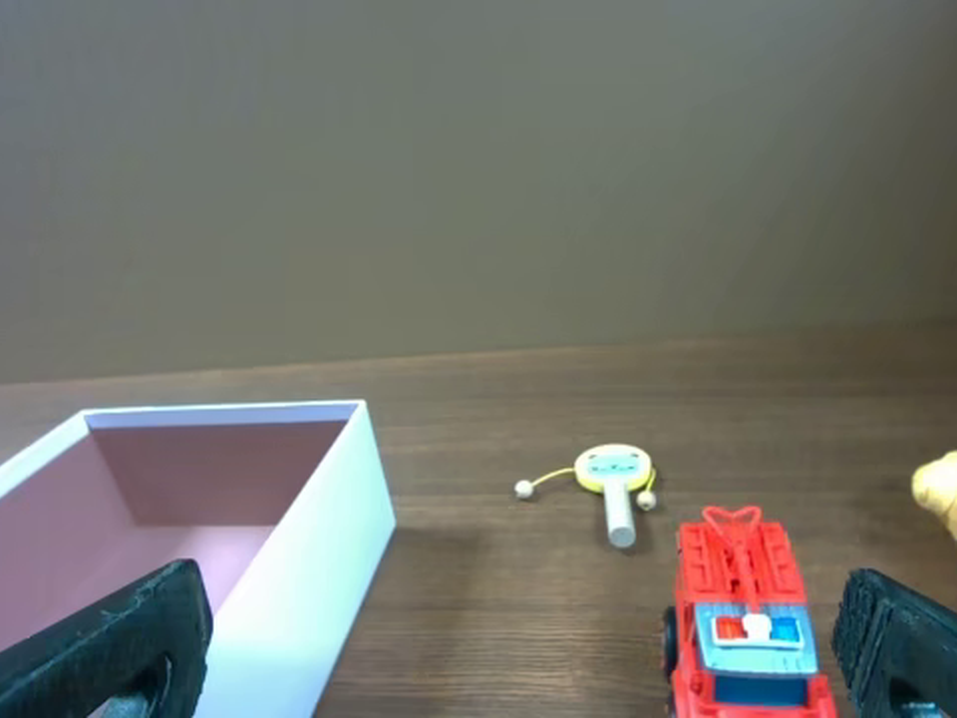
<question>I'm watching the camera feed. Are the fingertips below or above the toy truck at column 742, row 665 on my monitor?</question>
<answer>above</answer>
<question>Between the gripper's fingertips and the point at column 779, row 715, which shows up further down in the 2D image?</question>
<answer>the point at column 779, row 715</answer>
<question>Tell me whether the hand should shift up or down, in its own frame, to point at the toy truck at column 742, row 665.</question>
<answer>down</answer>
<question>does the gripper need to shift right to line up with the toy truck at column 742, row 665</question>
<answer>yes</answer>
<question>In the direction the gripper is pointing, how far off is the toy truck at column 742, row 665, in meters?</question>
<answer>0.082 m</answer>
